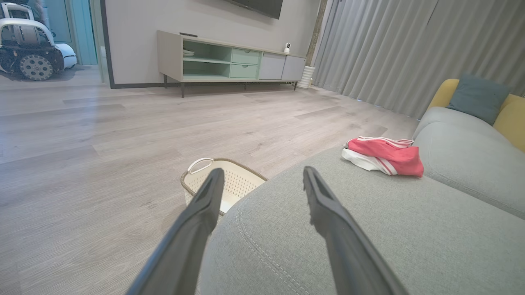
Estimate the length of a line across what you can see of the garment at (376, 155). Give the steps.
Real size ≈ 16.8 cm
Opposite edges: (342, 152), (419, 159)
Size in pixels = √((419 - 342)² + (159 - 152)²) = 77 px
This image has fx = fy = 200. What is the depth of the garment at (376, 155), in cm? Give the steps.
Depth = focal length × real size / size in pixels = 200 × 16.8 / 77 = 43.6 cm
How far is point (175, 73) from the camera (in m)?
1.748
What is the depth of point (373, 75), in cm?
338.4
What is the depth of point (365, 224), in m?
0.297
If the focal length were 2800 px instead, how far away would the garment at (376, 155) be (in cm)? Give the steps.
Depth = focal length × real size / size in pixels = 2800 × 16.8 / 77 = 610.9 cm
